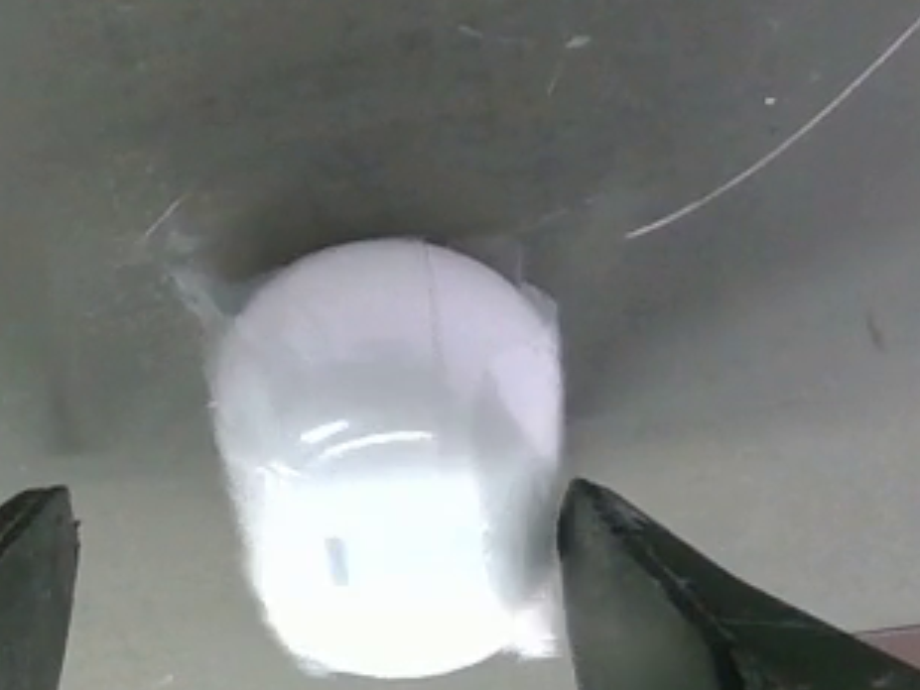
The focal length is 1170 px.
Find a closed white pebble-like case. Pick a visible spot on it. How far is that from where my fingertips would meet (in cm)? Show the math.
Where the fingertips would meet: at (311, 511), depth: about 14.9 cm
Closed white pebble-like case: at (385, 450), depth: about 12.2 cm
Forward = object depth - fingertip depth = 12.2 - 14.9 = -2.7 cm
Right of the fingertips: about 0.8 cm
Down from the fingertips: about -1.0 cm
Straight-line distance = sqrt(forward^2 + right^2 + down^2) = sqrt((-2.7)^2 + 0.8^2 + (-1.0)^2) = 3.0 cm
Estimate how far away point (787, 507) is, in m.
0.17
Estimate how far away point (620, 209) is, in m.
0.14
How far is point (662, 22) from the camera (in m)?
0.12
